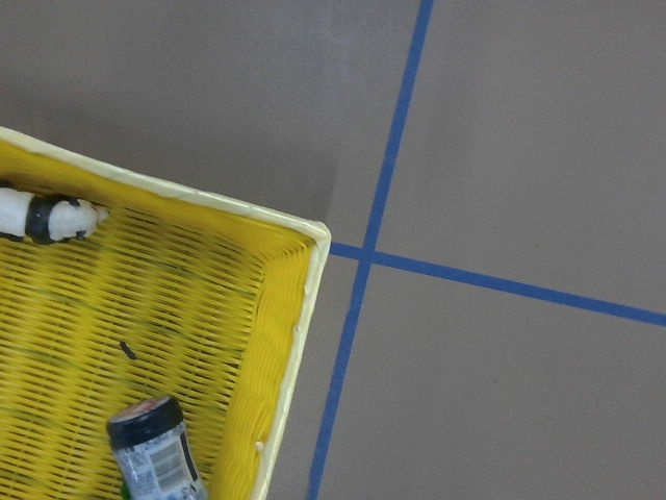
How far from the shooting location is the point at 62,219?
0.31 m

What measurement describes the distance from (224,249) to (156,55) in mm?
155

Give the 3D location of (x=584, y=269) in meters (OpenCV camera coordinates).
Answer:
(0.206, 0.017, 0.393)

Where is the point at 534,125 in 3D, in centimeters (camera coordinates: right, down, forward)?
(16.3, -9.9, 38.8)

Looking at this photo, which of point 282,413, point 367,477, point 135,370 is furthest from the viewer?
point 367,477

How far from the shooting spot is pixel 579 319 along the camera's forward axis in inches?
15.49

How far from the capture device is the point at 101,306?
0.35m

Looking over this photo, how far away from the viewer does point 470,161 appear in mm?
384

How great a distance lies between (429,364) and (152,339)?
21.3cm

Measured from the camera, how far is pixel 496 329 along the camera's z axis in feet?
1.27

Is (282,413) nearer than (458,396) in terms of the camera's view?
Yes

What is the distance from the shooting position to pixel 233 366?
0.36 metres

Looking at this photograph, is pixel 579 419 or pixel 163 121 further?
pixel 579 419

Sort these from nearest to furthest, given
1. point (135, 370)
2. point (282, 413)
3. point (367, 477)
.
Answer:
1. point (282, 413)
2. point (135, 370)
3. point (367, 477)

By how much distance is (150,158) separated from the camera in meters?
0.36

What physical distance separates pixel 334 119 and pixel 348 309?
0.489 feet

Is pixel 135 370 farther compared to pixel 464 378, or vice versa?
pixel 464 378

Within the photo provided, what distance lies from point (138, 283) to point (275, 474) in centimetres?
17.9

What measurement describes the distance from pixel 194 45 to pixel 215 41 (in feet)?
0.06

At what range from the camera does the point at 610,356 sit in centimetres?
39.6

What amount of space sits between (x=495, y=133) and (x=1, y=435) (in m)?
0.43

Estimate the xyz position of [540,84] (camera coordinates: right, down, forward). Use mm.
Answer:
(168, -132, 388)

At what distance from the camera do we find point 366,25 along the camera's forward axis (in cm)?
37.5
